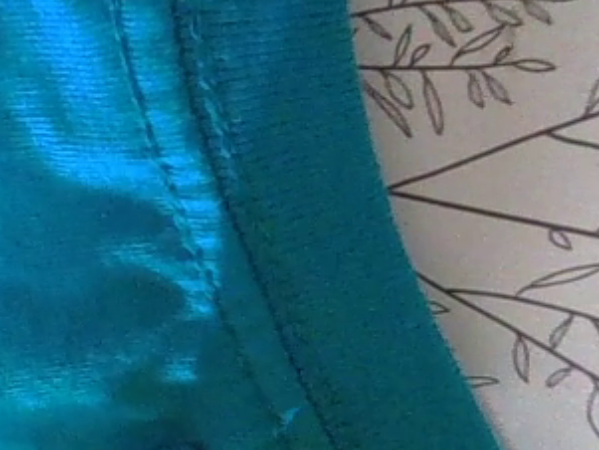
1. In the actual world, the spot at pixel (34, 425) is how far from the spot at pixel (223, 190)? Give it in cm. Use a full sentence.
Taking depth into account, the spot at pixel (34, 425) and the spot at pixel (223, 190) are 3.7 cm apart.
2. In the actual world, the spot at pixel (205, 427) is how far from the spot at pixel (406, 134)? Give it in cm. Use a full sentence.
Taking depth into account, the spot at pixel (205, 427) and the spot at pixel (406, 134) are 4.0 cm apart.
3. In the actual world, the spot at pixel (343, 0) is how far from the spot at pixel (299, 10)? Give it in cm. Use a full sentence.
Taking depth into account, the spot at pixel (343, 0) and the spot at pixel (299, 10) are 0.4 cm apart.
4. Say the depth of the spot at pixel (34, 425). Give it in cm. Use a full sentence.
Along the camera's viewing axis, the spot at pixel (34, 425) is 8.8 cm out.
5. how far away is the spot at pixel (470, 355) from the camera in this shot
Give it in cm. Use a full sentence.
The spot at pixel (470, 355) appears at a camera distance of 9.0 cm.
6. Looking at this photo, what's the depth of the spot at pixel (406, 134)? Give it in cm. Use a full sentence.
The camera's distance to the spot at pixel (406, 134) comes out to 8.0 cm.
